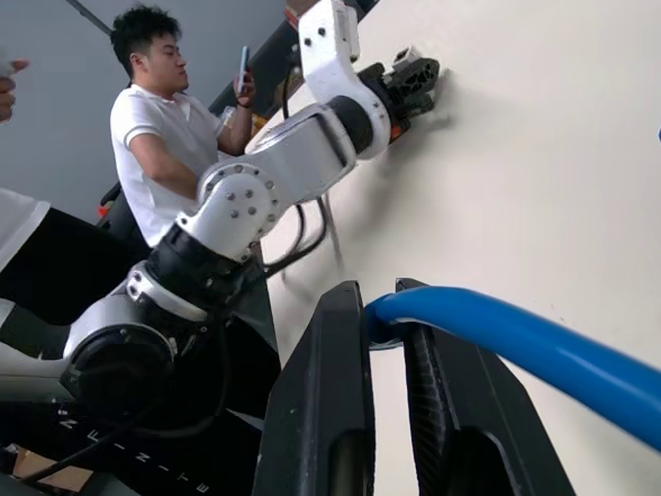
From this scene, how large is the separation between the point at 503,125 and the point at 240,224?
0.639 ft

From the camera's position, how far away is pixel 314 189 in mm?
321

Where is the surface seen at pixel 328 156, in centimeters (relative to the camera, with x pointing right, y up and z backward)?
(-0.1, 6.6, -32.2)

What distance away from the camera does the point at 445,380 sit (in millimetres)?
65

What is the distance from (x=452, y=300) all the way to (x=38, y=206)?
32.08 inches

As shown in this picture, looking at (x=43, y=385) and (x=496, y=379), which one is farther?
(x=43, y=385)

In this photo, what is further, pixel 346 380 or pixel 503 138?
pixel 503 138

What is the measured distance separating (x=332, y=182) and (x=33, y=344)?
0.235 meters

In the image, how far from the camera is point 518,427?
2.38 inches

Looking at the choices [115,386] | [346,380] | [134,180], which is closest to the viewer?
[346,380]

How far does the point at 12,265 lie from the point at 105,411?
1.837ft

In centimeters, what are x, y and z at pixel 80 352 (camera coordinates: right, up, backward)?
(-15.4, -6.5, -27.1)

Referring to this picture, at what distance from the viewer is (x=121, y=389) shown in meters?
0.281

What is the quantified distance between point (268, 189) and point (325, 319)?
0.778 feet

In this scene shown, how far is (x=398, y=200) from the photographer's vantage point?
351 mm

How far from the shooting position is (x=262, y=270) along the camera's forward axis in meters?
0.348

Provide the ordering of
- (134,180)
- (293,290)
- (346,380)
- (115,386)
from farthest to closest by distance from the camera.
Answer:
(134,180) > (293,290) > (115,386) > (346,380)

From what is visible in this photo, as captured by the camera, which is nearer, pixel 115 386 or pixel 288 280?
pixel 115 386

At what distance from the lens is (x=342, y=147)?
1.062ft

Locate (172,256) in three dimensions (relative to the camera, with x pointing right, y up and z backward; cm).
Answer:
(-10.4, -0.6, -29.4)

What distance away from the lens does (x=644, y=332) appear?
0.583 feet

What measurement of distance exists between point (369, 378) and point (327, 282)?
0.956ft

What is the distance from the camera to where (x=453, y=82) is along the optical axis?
0.384 metres
